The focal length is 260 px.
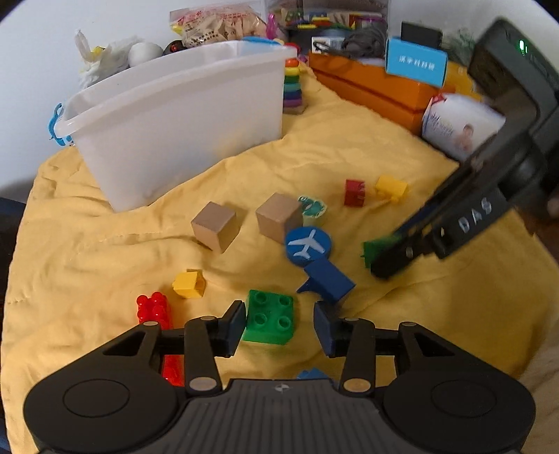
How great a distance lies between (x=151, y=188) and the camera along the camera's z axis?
0.253 m

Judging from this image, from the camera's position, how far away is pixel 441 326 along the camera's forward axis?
0.530ft

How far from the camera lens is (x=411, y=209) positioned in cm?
24.1

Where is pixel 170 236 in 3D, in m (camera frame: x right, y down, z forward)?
(-0.102, -0.011, 0.229)

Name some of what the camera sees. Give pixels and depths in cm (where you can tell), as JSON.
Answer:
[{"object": "red block", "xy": [354, 192], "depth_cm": 23.9}, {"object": "blue airplane disc", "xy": [307, 246], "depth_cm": 20.8}, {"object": "ring stacker", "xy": [293, 87]}, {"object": "orange box", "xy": [377, 91], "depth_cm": 37.1}, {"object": "white plastic bin", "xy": [174, 122], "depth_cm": 21.9}, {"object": "green four-stud brick", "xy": [270, 321], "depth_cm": 15.1}]

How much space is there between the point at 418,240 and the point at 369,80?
0.379 metres

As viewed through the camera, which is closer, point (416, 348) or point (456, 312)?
point (416, 348)

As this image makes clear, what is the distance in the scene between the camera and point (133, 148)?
0.686 feet

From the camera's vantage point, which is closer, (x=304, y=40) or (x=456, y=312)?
(x=456, y=312)

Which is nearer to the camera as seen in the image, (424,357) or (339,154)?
(424,357)

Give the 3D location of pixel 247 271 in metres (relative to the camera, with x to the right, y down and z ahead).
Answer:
(-0.025, 0.019, 0.207)

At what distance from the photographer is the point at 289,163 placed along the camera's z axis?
29.4cm

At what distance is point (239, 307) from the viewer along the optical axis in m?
0.130

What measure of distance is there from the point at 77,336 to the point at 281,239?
0.200m

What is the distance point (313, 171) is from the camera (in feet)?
0.924

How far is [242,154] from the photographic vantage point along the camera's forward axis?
28.4 centimetres

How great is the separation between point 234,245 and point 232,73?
6.77 inches

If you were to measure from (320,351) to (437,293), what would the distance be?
10.6cm
